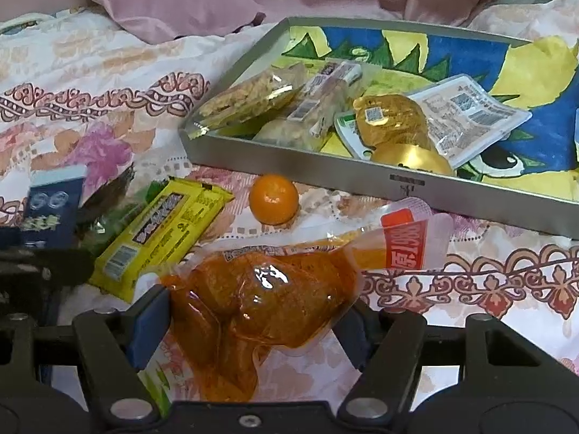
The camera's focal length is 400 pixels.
the small orange fruit near column 274, row 198 width estimate = 1.3 inches.
spatial distance the cartoon-print liner near column 551, row 124 to the yellow wrapped bar near column 165, row 235 = 13.5 inches.
nearer to lens (the flowered bedspread near column 42, row 85 / the yellow wrapped bar near column 165, row 235) = The yellow wrapped bar.
distance from camera to the small orange fruit near column 274, row 198 = 10.4 inches.
